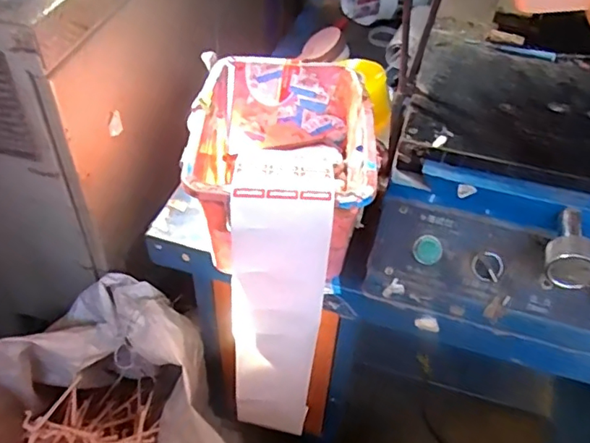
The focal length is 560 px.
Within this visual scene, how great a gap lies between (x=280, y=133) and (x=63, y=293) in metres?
0.400

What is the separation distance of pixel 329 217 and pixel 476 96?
0.689 ft

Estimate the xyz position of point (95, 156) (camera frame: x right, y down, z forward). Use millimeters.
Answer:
(-239, -78, 668)

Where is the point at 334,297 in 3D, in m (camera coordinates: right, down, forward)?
(0.042, 0.082, 0.599)

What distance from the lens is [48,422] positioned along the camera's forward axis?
2.409ft

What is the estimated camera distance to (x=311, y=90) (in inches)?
24.71

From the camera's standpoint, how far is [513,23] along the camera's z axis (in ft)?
2.008

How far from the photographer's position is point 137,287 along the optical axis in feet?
2.498

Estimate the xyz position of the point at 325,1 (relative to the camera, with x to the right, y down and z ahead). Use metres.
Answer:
(0.048, -0.349, 0.887)

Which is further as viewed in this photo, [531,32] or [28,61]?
[531,32]

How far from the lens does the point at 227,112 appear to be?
611mm

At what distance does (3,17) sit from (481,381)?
869 millimetres

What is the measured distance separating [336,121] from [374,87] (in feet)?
0.229

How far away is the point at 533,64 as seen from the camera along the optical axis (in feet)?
1.966

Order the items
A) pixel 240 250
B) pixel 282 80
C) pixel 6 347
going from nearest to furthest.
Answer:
pixel 240 250, pixel 282 80, pixel 6 347

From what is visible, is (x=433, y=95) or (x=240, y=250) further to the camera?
(x=433, y=95)

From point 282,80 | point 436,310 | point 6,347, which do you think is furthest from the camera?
point 6,347

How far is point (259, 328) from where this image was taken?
58.5cm

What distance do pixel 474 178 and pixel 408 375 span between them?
557 millimetres

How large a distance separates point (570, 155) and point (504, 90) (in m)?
0.105

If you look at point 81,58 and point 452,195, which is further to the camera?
point 81,58

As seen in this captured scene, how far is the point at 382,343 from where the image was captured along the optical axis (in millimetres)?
969

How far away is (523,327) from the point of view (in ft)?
1.777
